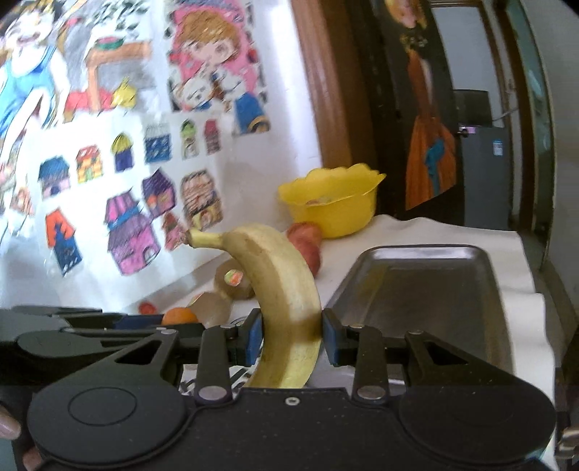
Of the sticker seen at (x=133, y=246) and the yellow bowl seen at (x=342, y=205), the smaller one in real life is the sticker.
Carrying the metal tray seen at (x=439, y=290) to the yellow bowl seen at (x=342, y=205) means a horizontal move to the left in the frame.
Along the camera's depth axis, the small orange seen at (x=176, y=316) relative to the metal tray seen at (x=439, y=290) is closer.
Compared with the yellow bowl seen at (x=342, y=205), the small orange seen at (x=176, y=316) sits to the left in the photo.
